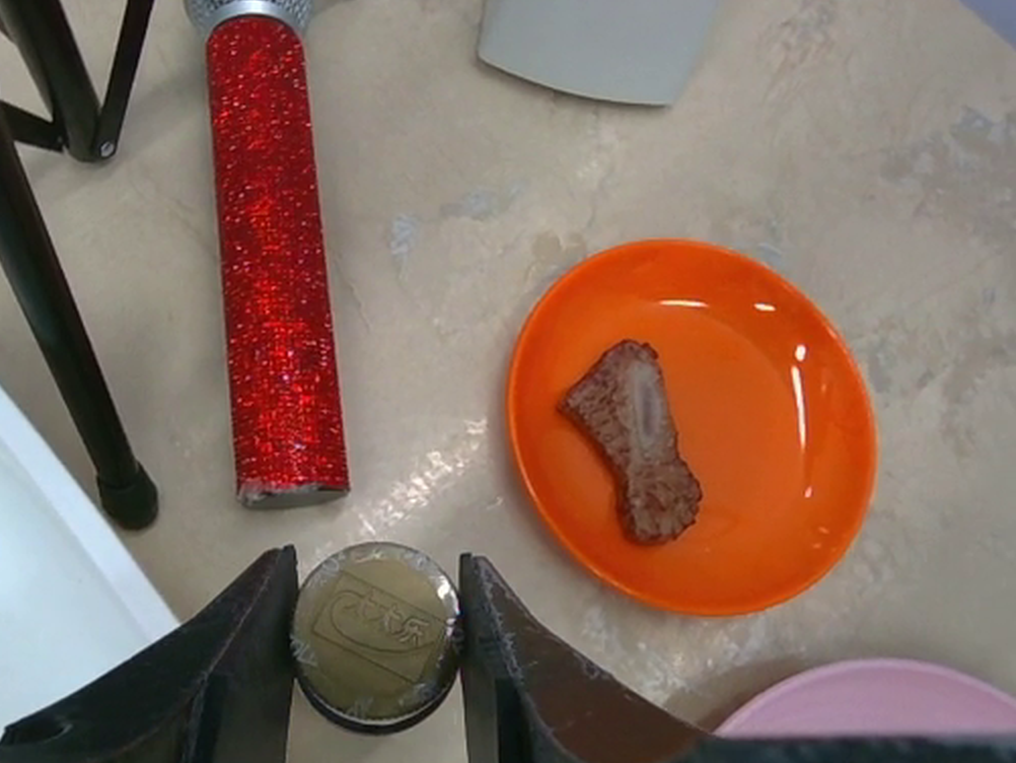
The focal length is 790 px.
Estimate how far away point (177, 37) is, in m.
0.339
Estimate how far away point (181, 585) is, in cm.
28.1
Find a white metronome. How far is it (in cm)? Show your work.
Location: (591, 21)
Endpoints: (483, 25), (712, 25)
Size in pixels = 712 − 483 = 229 px
True size ≈ 9.5 cm
Distance = focal length × true size / size in pixels = 790 × 9.5 / 229 = 32.8 cm
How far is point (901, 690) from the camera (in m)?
0.287
